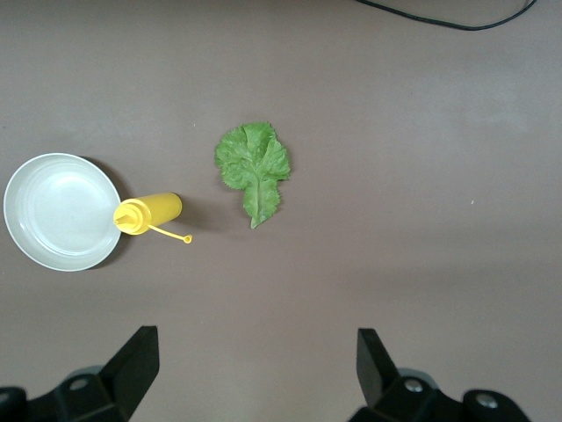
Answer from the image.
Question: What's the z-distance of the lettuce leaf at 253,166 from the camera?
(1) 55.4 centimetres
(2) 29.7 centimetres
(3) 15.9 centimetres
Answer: (1) 55.4 centimetres

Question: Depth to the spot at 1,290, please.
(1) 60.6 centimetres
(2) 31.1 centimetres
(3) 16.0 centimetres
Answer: (1) 60.6 centimetres

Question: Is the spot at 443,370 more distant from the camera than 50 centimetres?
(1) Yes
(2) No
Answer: (1) Yes

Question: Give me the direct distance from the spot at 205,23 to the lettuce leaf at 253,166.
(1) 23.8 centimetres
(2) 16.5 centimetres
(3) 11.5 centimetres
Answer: (1) 23.8 centimetres

